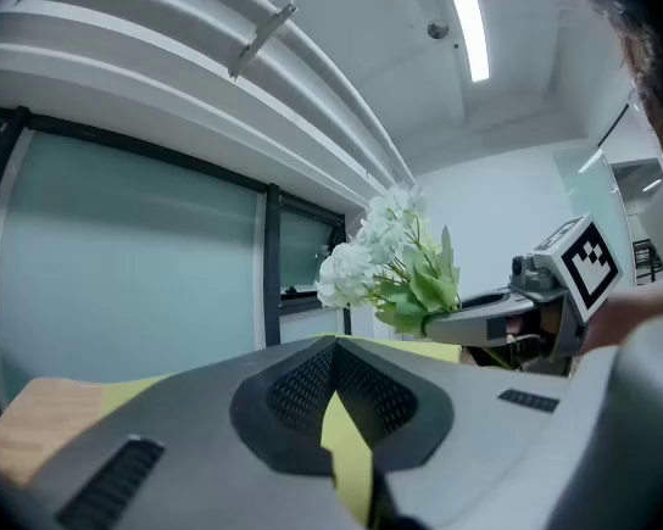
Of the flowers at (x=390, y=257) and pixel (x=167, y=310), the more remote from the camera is pixel (x=167, y=310).
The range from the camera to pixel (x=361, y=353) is 8.9 cm.
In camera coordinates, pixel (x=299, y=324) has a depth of 140.6 cm.
